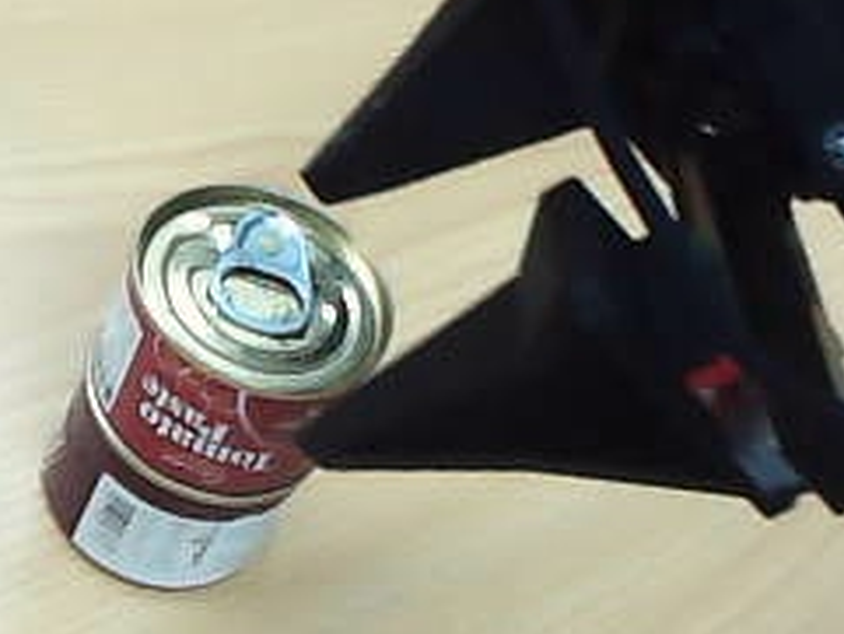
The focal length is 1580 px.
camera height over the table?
11.6 inches
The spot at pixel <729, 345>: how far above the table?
6.1 inches
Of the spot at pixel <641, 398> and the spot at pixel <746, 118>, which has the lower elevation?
the spot at pixel <641, 398>
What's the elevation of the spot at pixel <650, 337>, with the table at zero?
5.7 inches
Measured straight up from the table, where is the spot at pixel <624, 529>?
0.0 inches
